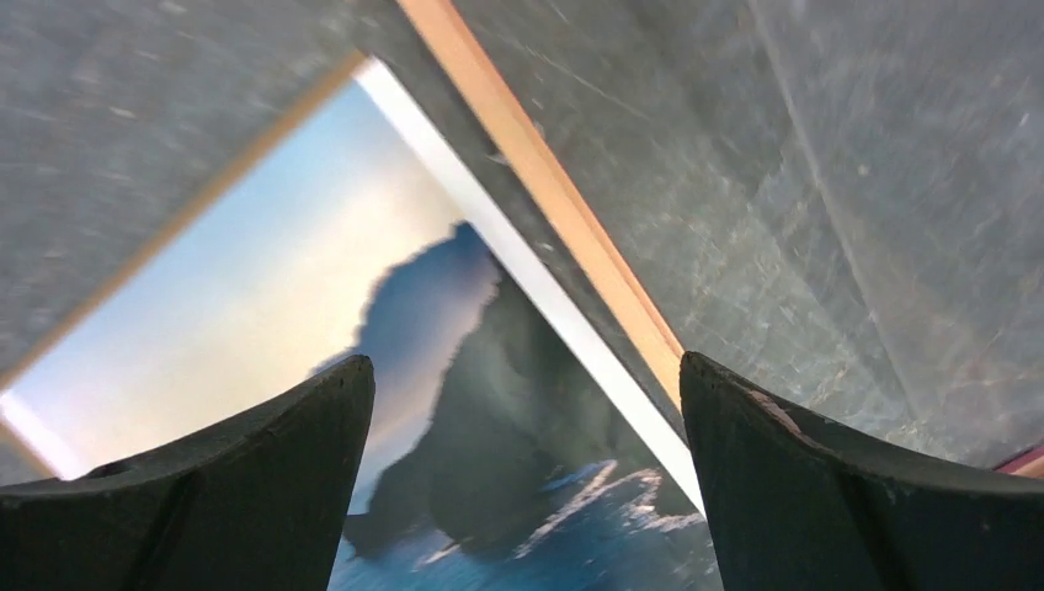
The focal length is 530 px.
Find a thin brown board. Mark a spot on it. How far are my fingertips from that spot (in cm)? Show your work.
Where the fingertips would meet: at (523, 363), depth ≈ 14.9 cm
Thin brown board: at (531, 171), depth ≈ 27.9 cm
Forward = object depth - fingertip depth = 27.9 - 14.9 = 13.0 cm
Right of the fingertips ≈ 0.2 cm
Down from the fingertips ≈ -8.4 cm
Straight-line distance = sqrt(forward^2 + right^2 + down^2) = sqrt(13.0^2 + 0.2^2 + (-8.4)^2) = 15.5 cm
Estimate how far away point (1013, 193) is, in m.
0.27
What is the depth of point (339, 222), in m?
0.29
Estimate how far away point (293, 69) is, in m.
0.27
